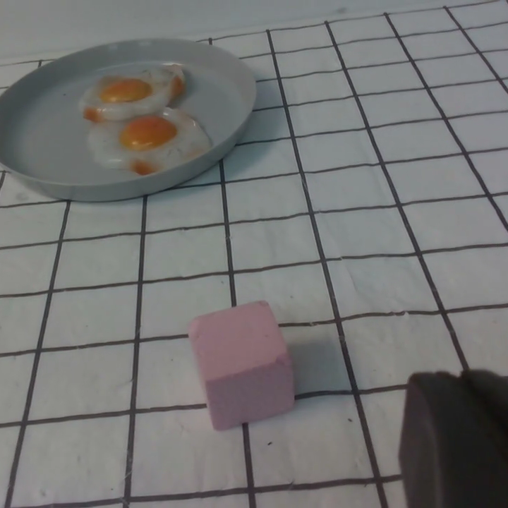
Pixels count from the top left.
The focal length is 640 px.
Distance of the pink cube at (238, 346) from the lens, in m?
I'd estimate 0.250 metres.
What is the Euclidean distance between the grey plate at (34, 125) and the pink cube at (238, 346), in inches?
They're about 11.4 inches apart.
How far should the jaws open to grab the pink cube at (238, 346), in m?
Just about 0.035 metres.
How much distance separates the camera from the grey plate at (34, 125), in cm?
It's 46.9 centimetres away.
